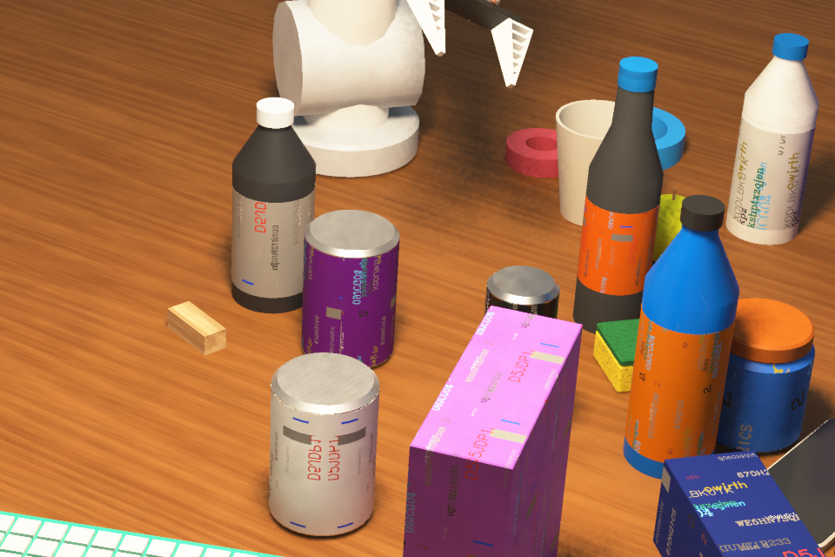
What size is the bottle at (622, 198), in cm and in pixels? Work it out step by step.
Real size ~ 22.2 cm
Endpoints: (608, 321), (639, 56)
Size in the image = sqrt((639 - 608)**2 + (321 - 56)**2) = 267 px
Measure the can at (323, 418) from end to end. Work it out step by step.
Real size ~ 12.7 cm
Endpoints: (317, 536), (327, 352)
Size in the image = sqrt((327 - 317)**2 + (536 - 352)**2) = 184 px
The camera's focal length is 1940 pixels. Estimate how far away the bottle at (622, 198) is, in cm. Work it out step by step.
Depth = focal length * real size / size in the image = 1940 * 22.2 / 267 = 161.3 cm
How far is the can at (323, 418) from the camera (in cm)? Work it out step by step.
Depth = focal length * real size / size in the image = 1940 * 12.7 / 184 = 133.9 cm
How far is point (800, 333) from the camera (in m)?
1.431
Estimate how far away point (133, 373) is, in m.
1.512
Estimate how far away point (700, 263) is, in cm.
135.0
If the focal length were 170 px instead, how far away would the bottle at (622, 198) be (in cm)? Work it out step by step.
Depth = focal length * real size / size in the image = 170 * 22.2 / 267 = 14.1 cm
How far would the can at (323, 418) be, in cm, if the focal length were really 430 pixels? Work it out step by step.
Depth = focal length * real size / size in the image = 430 * 12.7 / 184 = 29.7 cm
